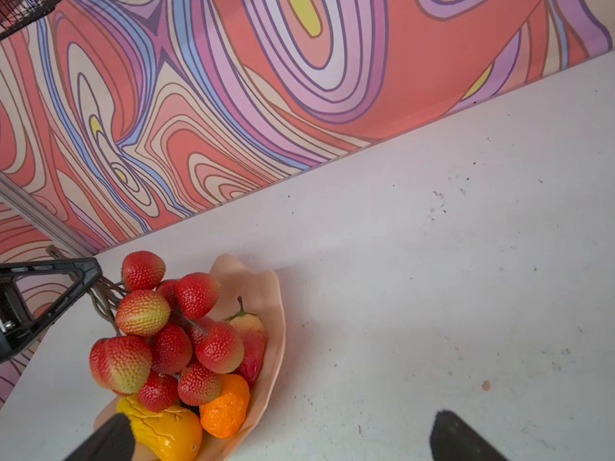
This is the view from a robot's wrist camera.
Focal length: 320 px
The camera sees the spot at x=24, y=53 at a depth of 20.5 inches.
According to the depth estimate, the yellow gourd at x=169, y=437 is 10.5 inches from the camera.
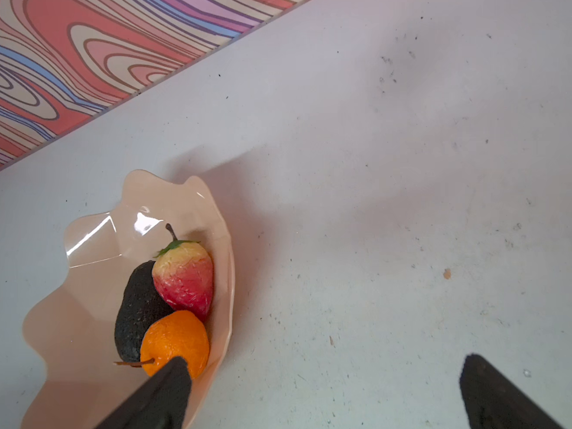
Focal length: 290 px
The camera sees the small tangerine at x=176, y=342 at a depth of 9.8 inches.
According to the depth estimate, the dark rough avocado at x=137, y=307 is 11.6 inches from the camera.
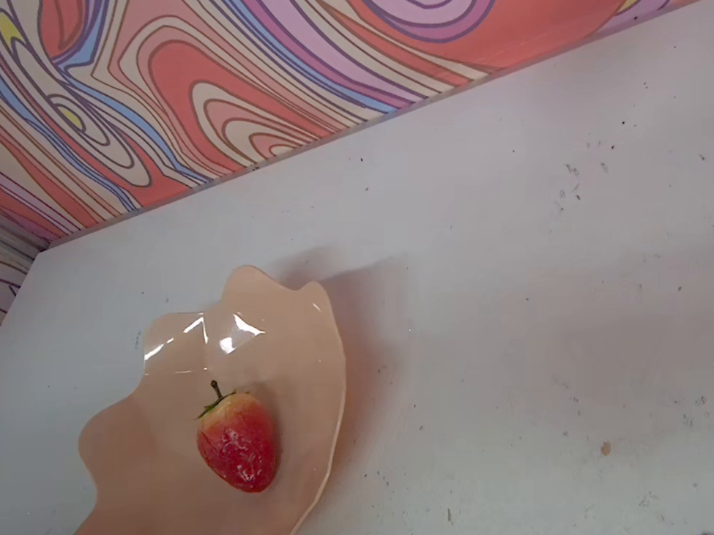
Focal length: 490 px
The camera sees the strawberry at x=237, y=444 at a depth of 15.4 inches.
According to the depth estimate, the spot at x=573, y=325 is 13.1 inches from the camera.
